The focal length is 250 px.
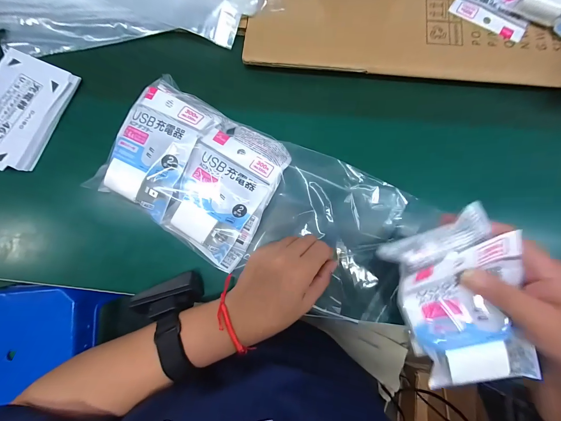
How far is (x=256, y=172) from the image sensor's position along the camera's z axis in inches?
10.99

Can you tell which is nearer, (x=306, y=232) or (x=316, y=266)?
(x=316, y=266)

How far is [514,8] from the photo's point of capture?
0.33 metres

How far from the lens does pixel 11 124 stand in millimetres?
327

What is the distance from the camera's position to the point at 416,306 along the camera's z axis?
225 millimetres

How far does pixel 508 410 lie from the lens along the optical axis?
251mm

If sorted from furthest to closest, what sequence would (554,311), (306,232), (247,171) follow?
(306,232), (247,171), (554,311)

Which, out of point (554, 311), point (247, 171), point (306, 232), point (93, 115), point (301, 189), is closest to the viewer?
point (554, 311)

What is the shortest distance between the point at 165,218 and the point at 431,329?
11.31 inches

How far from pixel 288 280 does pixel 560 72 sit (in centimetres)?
43.3

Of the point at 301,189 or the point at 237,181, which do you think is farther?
the point at 301,189

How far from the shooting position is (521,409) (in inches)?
9.73

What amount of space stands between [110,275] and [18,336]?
24.5 cm

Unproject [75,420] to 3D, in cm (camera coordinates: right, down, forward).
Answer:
(-16.7, 17.1, 19.9)

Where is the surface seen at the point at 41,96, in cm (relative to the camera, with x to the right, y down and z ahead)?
(-32.6, -15.5, 33.3)

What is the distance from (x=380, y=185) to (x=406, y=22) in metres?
0.24

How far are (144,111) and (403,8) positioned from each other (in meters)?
0.37

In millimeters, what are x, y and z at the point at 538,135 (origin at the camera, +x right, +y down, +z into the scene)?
(406, -118, 396)

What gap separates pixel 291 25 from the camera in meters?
0.34

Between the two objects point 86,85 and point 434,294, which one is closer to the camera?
point 434,294

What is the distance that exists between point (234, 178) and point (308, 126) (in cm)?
19.3

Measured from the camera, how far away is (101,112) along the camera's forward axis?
1.293ft

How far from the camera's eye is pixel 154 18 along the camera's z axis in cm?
34.5
